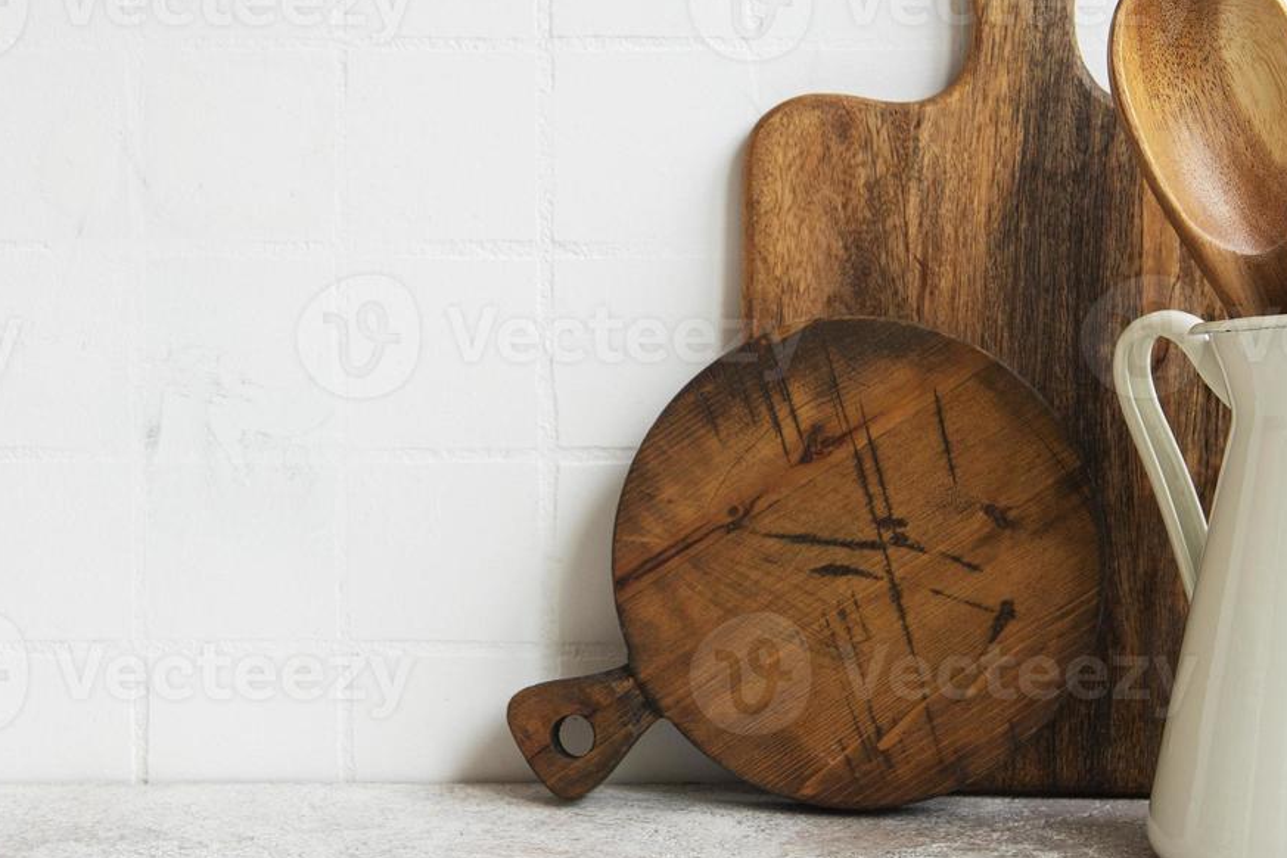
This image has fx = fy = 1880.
Q1. Would the round wooden cutting board near x=836, y=575 make it through a 100 mm-wide passage? Return a boolean.
A1. False

Q2. Tell me how far into the scene the large wooden cutting board near x=1009, y=264 sits, measured from the camera. (Unit: mm)
A2. Around 806 mm.

Q3. If you stretched a string from the light wood spoon near x=1218, y=120 straight to the large wooden cutting board near x=1009, y=264, how long would it be? (Unit: mm)
A3. Around 122 mm.

